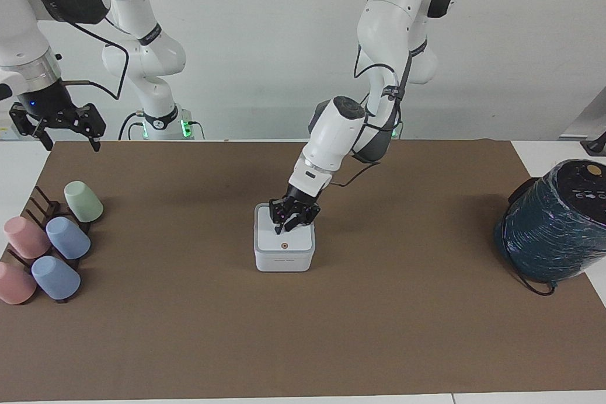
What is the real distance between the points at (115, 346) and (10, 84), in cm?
58.8
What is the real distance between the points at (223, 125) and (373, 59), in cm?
131.5
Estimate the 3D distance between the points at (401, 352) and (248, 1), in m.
1.41
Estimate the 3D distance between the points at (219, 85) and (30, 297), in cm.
127.8
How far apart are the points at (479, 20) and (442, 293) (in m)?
1.33
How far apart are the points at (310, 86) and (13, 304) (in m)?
1.52
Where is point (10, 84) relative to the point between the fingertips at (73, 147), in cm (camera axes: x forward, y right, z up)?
-18.8, 1.2, 6.0
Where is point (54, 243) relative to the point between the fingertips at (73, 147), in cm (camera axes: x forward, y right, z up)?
17.2, -14.6, -20.9
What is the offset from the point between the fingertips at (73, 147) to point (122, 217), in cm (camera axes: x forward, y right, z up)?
32.5, -4.0, -14.7
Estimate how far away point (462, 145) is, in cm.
124.6
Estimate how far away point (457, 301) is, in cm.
91.5
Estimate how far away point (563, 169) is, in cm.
84.1
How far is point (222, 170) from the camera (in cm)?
116.2
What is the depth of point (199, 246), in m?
0.99
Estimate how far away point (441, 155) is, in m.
1.21
